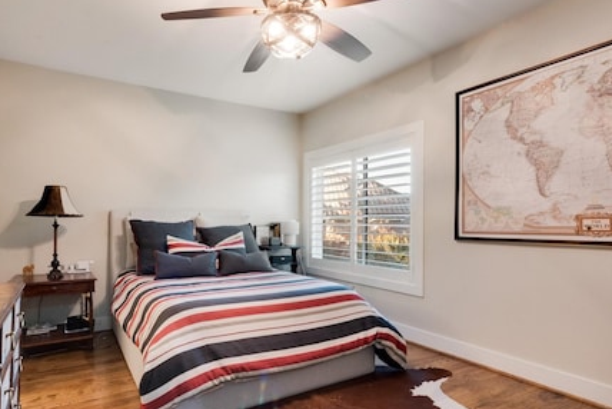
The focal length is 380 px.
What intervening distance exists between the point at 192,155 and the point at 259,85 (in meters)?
1.09

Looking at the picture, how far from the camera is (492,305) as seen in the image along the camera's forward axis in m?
3.01

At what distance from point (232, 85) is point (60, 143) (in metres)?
1.80

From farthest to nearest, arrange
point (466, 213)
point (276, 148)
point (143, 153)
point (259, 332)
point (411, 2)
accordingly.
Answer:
1. point (276, 148)
2. point (143, 153)
3. point (466, 213)
4. point (411, 2)
5. point (259, 332)

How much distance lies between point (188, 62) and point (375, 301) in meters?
2.98

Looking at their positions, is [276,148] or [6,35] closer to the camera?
[6,35]

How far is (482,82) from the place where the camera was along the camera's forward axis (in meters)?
3.12

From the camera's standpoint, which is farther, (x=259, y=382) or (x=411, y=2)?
(x=411, y=2)

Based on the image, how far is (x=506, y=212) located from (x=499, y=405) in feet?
4.33

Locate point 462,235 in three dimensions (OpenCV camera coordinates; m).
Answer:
(1.25, 0.26, 3.20)

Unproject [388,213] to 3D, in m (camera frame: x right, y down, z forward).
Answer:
(0.79, 0.10, 3.87)

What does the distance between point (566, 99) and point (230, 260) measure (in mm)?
2737

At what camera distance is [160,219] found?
390 centimetres

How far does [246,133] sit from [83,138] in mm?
1828

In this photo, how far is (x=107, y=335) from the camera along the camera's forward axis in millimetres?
3466

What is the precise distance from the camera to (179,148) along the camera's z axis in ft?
13.6

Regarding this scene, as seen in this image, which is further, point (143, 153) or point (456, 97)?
point (143, 153)

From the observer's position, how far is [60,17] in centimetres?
263

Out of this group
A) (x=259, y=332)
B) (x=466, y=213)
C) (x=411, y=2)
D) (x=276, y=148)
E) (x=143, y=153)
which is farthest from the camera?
(x=276, y=148)

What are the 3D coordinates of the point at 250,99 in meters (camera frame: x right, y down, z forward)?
(-0.68, -1.23, 4.48)

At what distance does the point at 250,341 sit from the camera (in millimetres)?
2099

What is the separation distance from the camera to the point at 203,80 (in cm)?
384

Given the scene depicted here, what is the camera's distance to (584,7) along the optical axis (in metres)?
2.62
